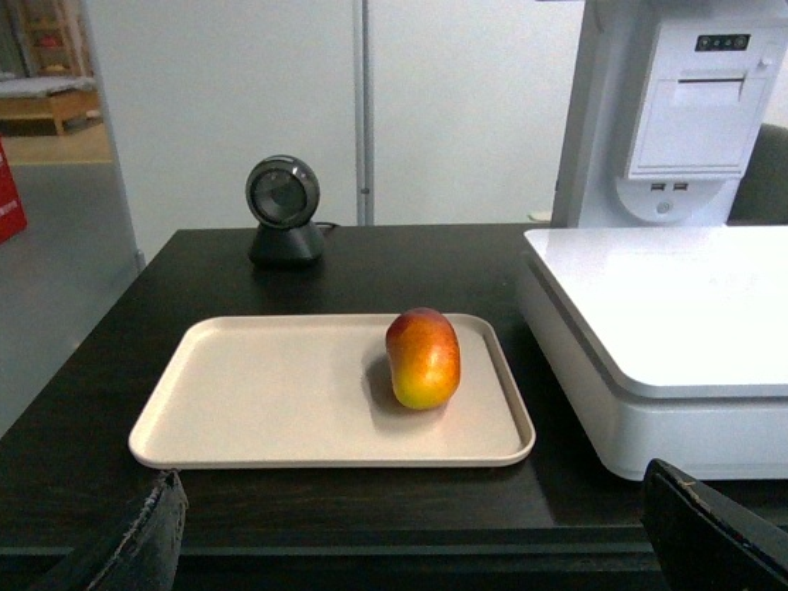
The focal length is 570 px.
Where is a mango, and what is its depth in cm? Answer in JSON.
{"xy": [420, 340], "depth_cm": 45.0}
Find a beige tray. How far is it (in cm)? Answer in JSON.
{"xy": [256, 389], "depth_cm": 49.0}
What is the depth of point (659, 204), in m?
0.62
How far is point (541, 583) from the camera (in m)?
0.37
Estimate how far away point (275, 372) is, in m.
0.51
